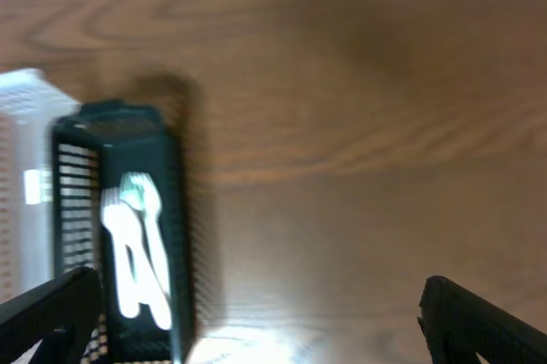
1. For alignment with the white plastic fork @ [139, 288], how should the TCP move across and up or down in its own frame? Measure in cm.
left 14.3; down 22.2
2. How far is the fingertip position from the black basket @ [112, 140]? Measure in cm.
38.1
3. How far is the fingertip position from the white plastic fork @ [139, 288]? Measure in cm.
35.6
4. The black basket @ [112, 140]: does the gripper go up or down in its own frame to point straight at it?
down
